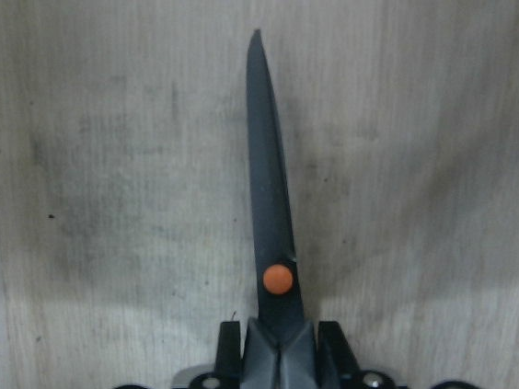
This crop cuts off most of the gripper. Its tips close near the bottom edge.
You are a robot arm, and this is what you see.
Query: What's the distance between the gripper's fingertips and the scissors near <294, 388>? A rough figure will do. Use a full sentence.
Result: The Euclidean distance from the gripper fingertips to the scissors near <294, 388> is 1 in.
